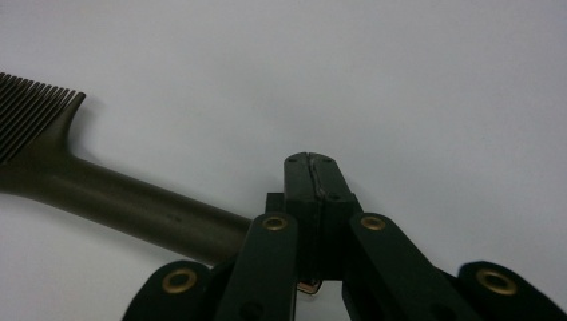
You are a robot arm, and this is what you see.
- Is the surface at x=39, y=248 farther from the camera than the handle seen at x=126, y=203, or is it the other way around?
- the surface at x=39, y=248
- What's the distance to the surface at x=552, y=266 from the camera position?
- 11.7 centimetres
- Give me the range from the camera to the surface at x=86, y=185.
- 8.1 centimetres
- What's the camera's distance to the surface at x=479, y=44?
- 15.9 centimetres
- Compute the depth of the surface at x=201, y=96 in camera coordinates.
- 13.1 centimetres
- Let me know the depth of the surface at x=126, y=111.
- 12.5 centimetres
- Is the surface at x=142, y=185 nearer than 19 centimetres to the camera or not? True or false?
- true
